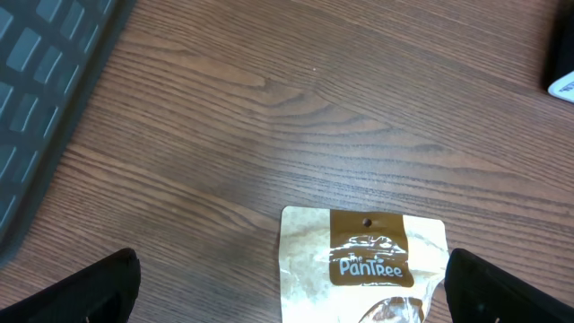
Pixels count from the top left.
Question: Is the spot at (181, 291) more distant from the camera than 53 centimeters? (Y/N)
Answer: N.

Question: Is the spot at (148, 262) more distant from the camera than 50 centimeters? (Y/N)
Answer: N.

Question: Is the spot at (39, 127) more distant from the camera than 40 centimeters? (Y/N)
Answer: N.

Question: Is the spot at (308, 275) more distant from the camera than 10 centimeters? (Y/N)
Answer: Y.

